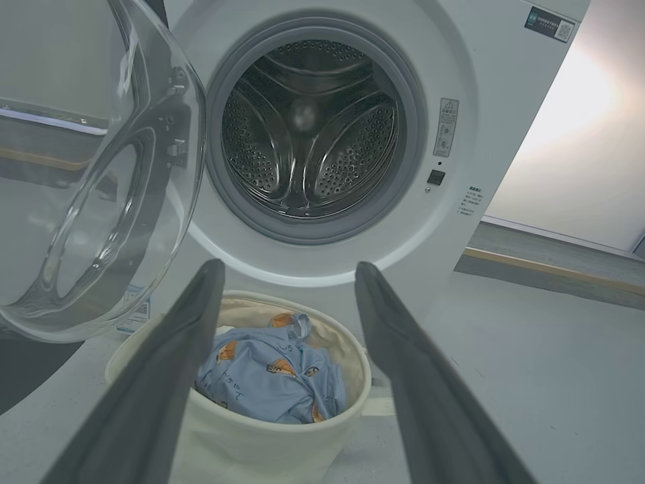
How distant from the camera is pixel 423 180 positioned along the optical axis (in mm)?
502

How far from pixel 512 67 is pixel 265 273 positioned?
45.6cm

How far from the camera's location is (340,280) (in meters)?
0.563

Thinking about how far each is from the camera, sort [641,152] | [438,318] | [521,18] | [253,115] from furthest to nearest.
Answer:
[641,152] → [438,318] → [253,115] → [521,18]

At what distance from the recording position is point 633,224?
4.997 ft

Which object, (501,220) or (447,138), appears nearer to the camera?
(447,138)

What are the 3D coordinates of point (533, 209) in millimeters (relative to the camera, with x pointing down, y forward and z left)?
(-144, 1500, -927)

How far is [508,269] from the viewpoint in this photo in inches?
50.57

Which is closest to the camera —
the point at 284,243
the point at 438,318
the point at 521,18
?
the point at 521,18

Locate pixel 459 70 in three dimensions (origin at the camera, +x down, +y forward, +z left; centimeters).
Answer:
(-22.1, 42.6, -17.6)

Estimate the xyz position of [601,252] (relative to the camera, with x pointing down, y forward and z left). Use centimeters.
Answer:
(4.7, 152.7, -124.8)

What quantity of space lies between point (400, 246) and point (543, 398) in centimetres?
58.8

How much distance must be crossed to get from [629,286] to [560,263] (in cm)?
29.5

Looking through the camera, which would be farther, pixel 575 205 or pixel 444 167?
pixel 575 205

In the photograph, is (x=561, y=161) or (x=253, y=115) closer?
(x=253, y=115)

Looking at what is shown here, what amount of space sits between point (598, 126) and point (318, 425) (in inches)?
62.47

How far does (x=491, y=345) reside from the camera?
3.062 ft

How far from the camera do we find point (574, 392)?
84.6 cm

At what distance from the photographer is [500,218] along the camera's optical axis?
1.520m

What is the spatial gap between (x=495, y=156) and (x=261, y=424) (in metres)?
0.460

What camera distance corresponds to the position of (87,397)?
0.495 m

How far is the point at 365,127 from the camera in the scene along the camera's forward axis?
75.4 centimetres

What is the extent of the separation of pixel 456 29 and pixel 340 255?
34.8cm
